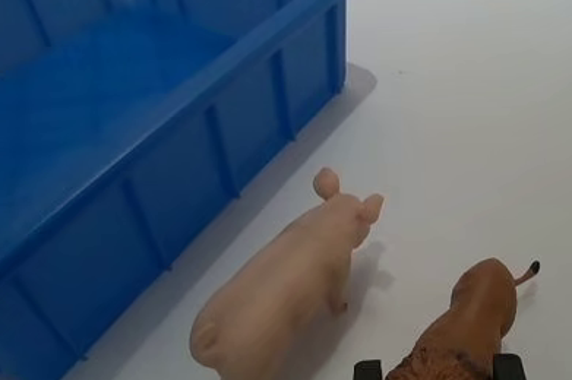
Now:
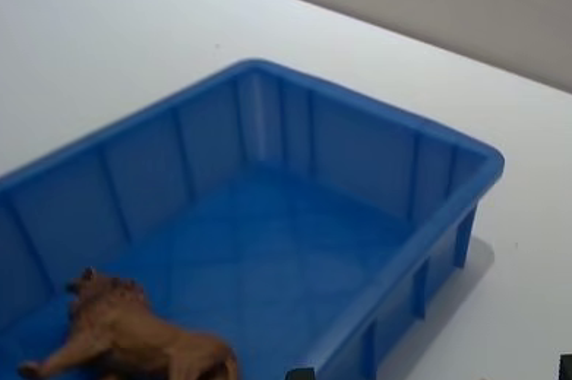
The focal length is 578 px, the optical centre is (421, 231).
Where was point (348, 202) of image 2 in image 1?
[222, 40]
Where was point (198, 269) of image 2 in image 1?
[54, 110]
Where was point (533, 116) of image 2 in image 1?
out of view
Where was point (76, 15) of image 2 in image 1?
out of view
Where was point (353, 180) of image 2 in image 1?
[222, 15]
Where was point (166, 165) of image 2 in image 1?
out of view
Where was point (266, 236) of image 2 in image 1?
[131, 75]
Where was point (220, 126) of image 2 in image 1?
out of view
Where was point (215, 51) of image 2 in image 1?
out of view
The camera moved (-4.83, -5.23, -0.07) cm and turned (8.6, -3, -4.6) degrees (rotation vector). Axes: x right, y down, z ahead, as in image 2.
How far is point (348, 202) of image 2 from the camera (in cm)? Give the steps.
In image 1: (222, 40)
Lens distortion: small
Corrected for the turn = (222, 40) rotated by (-8.6, 3, 4.6) degrees = (274, 121)
Disparity in y = 121 - 202 = -81 px
Pixels from centre = 121 - 231 = -110 px
Depth = (focal length × move down - pixels from centre × move ahead) / disparity = (578 × (-5.23) - (-110) × (-0.07)) / (-81) = (-3022.94 - 7.7) / (-81) = -3030.64 / (-81) = 37.4 cm
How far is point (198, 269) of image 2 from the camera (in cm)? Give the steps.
In image 1: (54, 110)
Lens distortion: small
Corrected for the turn = (54, 110) rotated by (-8.6, 3, 4.6) degrees = (110, 175)
Disparity in y = 175 - 269 = -94 px
Pixels from centre = 175 - 231 = -56 px
Depth = (focal length × move down - pixels from centre × move ahead) / disparity = (578 × (-5.23) - (-56) × (-0.07)) / (-94) = (-3022.94 - 3.92) / (-94) = -3026.86 / (-94) = 32.2 cm
